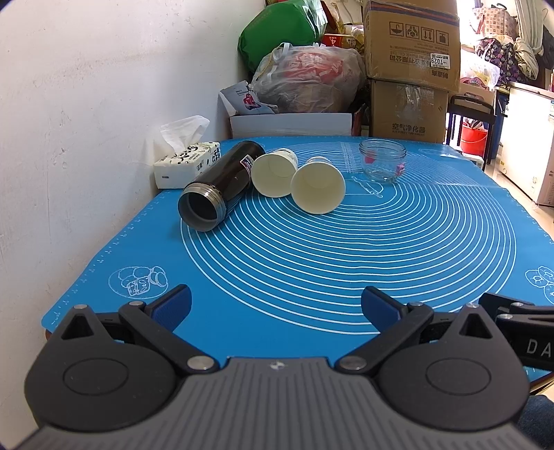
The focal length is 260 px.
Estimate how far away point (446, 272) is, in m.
0.224
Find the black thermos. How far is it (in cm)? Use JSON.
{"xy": [222, 187], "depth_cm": 30.8}
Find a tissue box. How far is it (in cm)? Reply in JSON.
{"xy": [187, 161], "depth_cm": 41.8}
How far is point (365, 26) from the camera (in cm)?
52.7
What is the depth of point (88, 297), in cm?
22.5
